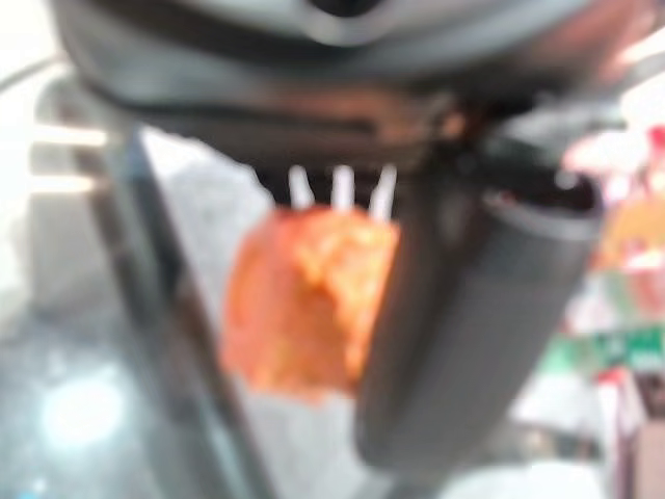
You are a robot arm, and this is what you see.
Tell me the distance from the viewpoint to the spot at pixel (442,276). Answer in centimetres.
5.0 cm or so.
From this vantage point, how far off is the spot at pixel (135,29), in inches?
The spot at pixel (135,29) sits about 1.5 in away.
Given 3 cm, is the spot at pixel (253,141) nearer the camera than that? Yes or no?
No.
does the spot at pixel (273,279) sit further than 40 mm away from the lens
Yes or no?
Yes.
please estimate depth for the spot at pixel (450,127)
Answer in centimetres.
Close to 5.4 cm.
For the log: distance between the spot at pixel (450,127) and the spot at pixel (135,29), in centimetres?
Roughly 4.7 cm.
